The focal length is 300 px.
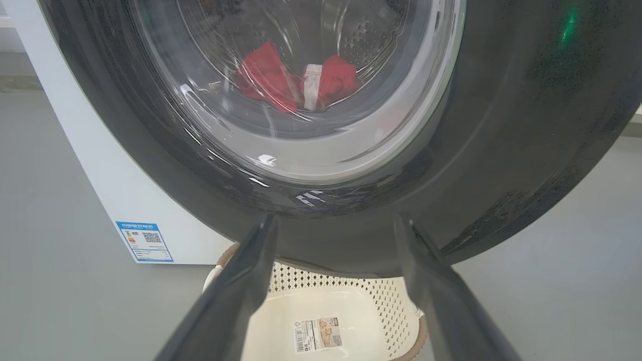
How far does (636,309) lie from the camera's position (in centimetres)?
54.9

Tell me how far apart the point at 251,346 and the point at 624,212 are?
1.101m

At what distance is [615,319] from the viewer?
53.1 cm

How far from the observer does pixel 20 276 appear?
1.786 feet

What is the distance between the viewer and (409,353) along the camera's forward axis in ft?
1.101

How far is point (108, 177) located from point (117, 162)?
0.036m

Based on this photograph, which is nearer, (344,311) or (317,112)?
(317,112)

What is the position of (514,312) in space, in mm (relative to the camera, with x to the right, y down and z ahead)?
(381, 262, 538)

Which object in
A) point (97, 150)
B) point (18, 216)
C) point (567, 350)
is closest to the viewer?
point (97, 150)

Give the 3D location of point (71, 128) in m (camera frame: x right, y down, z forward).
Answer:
(-0.318, -0.066, 0.383)

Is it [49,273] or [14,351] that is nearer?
[14,351]

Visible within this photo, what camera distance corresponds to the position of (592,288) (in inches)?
23.18

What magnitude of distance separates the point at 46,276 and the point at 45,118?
583 millimetres

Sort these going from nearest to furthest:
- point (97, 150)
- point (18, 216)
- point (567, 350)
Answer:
point (97, 150) < point (567, 350) < point (18, 216)

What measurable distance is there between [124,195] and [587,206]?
3.802ft

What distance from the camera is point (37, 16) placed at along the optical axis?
30.4 cm

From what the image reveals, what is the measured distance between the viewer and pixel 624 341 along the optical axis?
49.6 cm

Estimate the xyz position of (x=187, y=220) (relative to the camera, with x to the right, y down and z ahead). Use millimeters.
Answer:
(-216, 66, 485)

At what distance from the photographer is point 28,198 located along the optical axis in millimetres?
681

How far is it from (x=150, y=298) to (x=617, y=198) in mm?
1313

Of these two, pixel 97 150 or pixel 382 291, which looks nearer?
pixel 97 150

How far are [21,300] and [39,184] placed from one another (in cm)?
32.2

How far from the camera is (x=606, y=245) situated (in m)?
0.692
